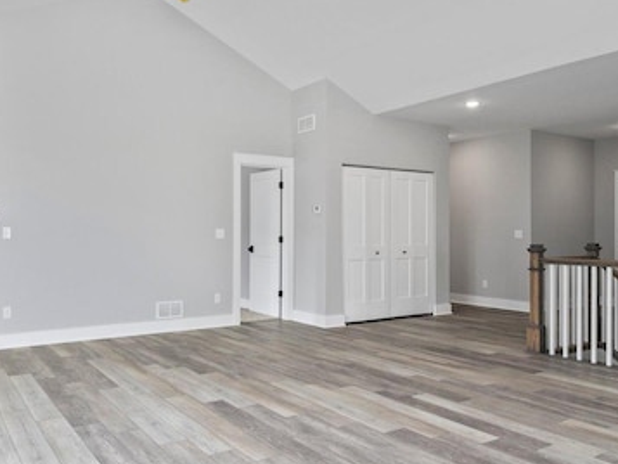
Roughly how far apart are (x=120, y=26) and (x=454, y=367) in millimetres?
4799

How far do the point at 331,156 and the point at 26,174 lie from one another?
11.4 feet

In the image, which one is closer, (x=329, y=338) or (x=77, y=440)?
(x=77, y=440)

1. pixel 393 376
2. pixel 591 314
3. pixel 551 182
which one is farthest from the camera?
pixel 551 182

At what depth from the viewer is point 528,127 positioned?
8.23m

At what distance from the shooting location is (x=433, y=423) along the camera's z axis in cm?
343

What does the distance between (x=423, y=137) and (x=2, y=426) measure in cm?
635

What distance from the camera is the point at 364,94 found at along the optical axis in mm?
6956

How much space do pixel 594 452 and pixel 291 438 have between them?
155 cm

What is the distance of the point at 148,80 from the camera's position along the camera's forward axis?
6088 mm

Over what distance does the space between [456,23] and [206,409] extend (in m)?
4.04

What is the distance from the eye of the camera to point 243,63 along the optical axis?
6.86 meters

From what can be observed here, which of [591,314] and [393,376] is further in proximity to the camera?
[591,314]

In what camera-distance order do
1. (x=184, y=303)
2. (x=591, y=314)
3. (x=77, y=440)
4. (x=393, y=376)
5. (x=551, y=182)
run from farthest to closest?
(x=551, y=182), (x=184, y=303), (x=591, y=314), (x=393, y=376), (x=77, y=440)

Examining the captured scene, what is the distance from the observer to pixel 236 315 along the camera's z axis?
265 inches

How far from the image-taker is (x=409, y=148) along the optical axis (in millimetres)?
7758

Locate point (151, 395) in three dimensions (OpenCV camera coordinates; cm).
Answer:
(-111, 115, 382)

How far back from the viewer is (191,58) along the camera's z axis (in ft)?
21.1

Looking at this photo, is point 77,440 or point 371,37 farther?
point 371,37

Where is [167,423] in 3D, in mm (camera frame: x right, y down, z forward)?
(-862, 1154, 3286)

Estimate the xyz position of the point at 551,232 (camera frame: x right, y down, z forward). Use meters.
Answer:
(3.50, 0.01, 8.69)

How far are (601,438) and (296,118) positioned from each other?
506cm

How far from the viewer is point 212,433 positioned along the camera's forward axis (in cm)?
314
